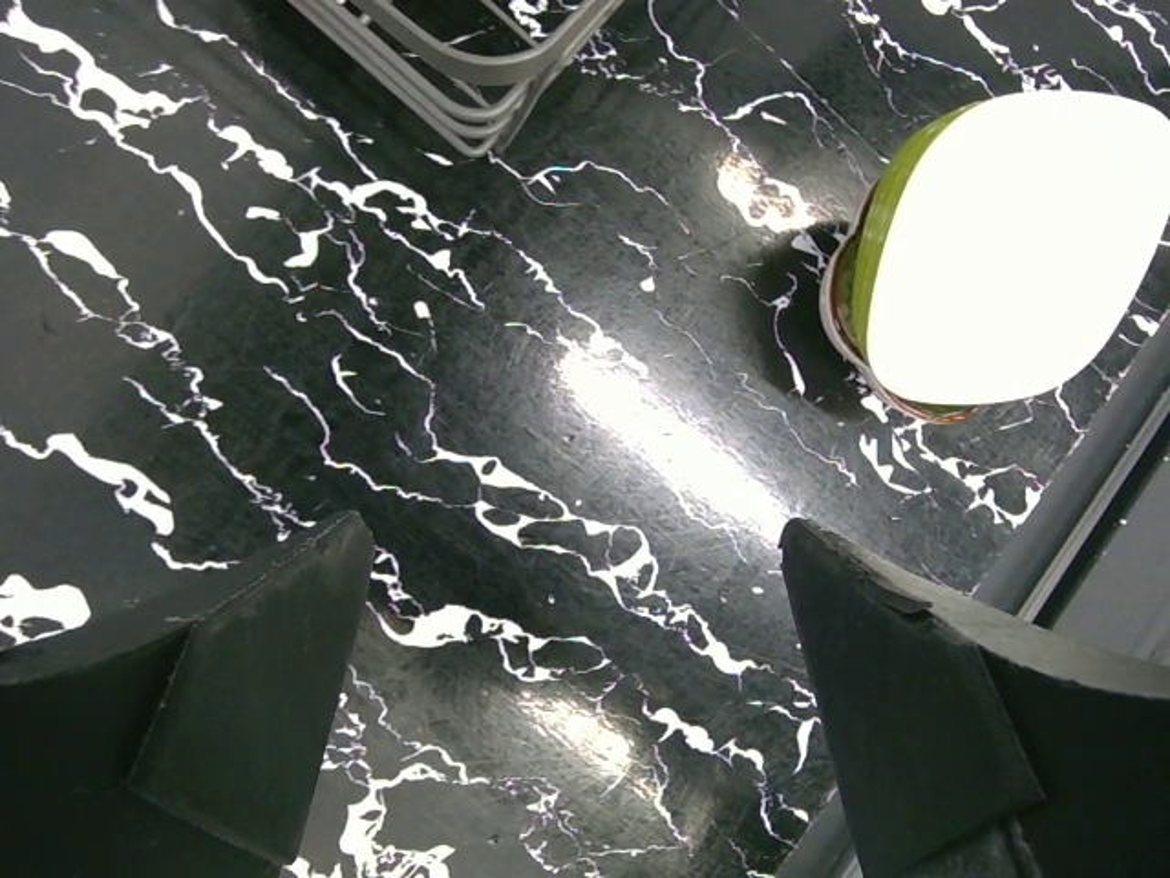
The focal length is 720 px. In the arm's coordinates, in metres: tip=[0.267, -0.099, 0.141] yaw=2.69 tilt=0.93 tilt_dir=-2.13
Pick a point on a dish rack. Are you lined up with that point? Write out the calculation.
Dish rack: at (432, 50)
Spot straight below the gripper: (529, 513)
Error right in the image ≈ -0.034 m
Error up in the image ≈ 0.109 m
Image right, in the arm's axes = (cos(yaw), sin(yaw)) = (cos(2.69), sin(2.69)) = (-0.900, 0.436)
Image up, in the arm's axes = (-sin(yaw), cos(yaw)) = (-0.436, -0.900)
Move = error right * image right + error up * image up = -0.034 * (-0.900, 0.436) + 0.109 * (-0.436, -0.900) = (-0.017, -0.113) m
Goal = tip + move = (0.267, -0.099) + (-0.017, -0.113) = (0.250, -0.212) m
Length of the move = sqrt((-0.017)^2 + (-0.113)^2) = 0.114 m
Lined up (within 0.02 m)? 0.114 >= 0.02, so no
